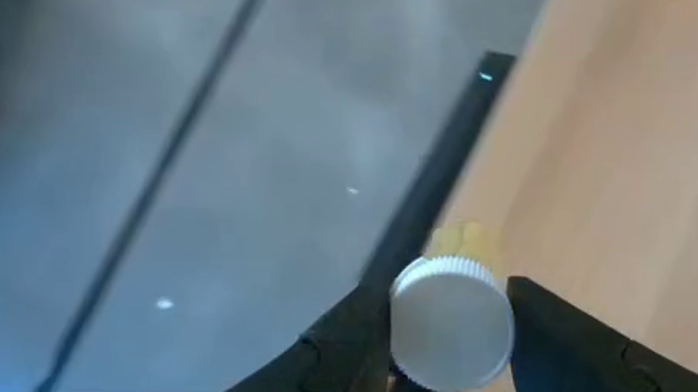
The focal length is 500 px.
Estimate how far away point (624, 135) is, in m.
0.260
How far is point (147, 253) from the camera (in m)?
1.683
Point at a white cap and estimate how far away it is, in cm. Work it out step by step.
Pixel: (450, 304)
Edge pixels: (452, 256), (452, 391)
Apparent size = 391 - 256 = 135 px
Real size ~ 2.6 cm
Depth = focal length * real size / apparent size = 500 * 2.6 / 135 = 9.6 cm
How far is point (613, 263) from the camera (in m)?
0.247
